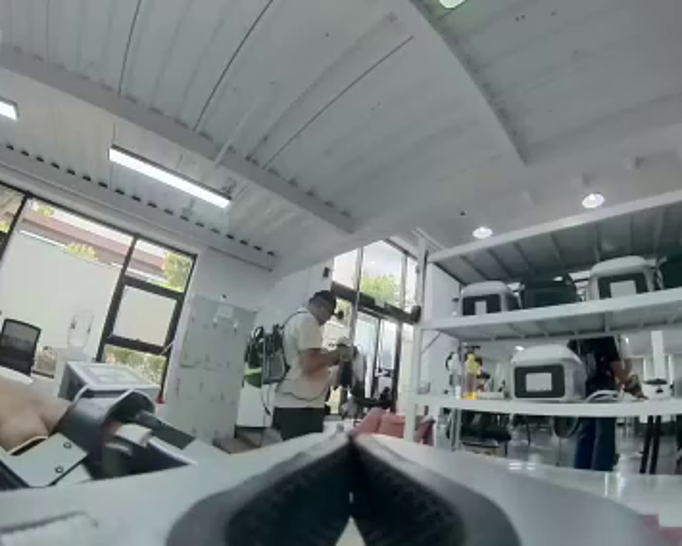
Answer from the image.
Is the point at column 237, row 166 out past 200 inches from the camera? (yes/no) no
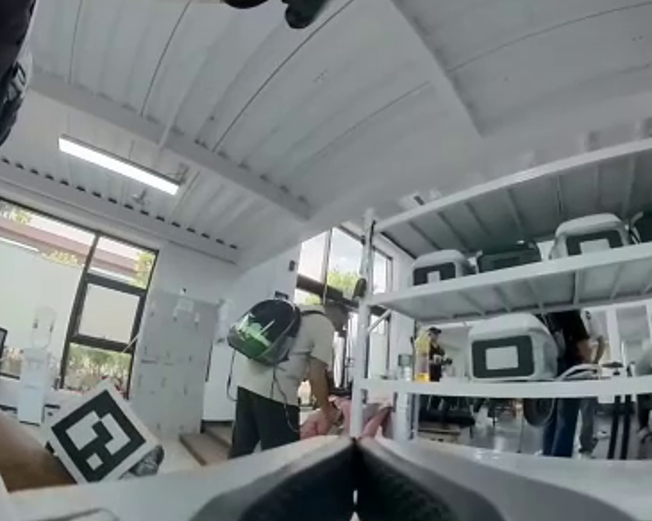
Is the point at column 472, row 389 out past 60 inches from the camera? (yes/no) no
